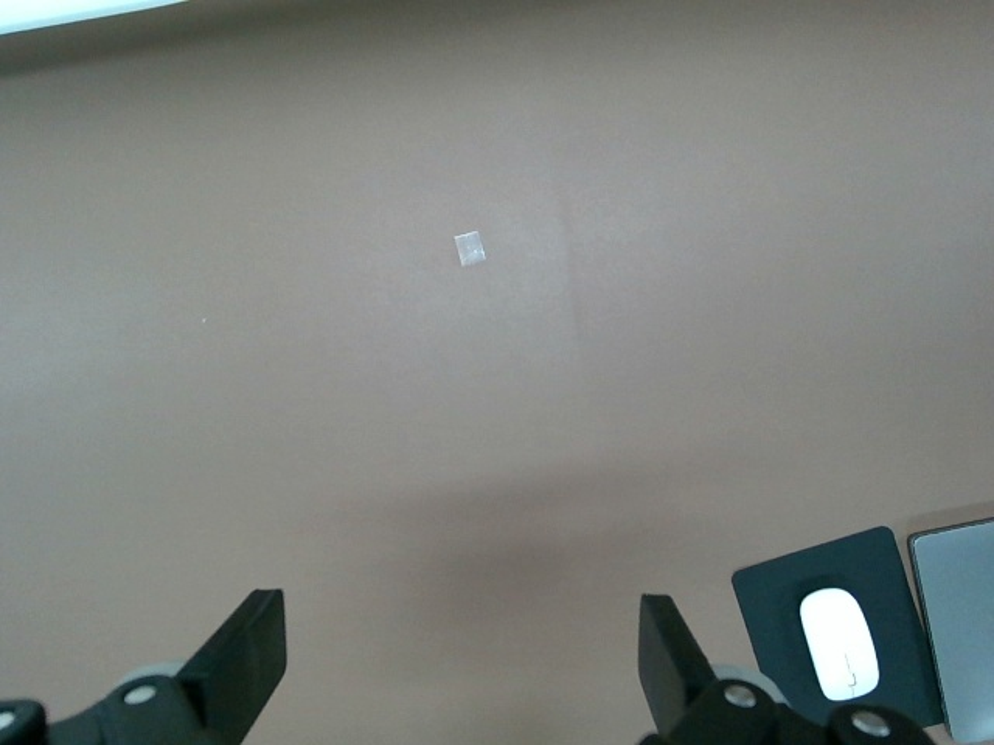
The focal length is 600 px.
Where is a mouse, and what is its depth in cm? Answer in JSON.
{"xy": [836, 632], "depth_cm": 57.1}
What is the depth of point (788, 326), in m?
0.576
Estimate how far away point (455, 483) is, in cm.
60.2
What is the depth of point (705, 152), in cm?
57.0
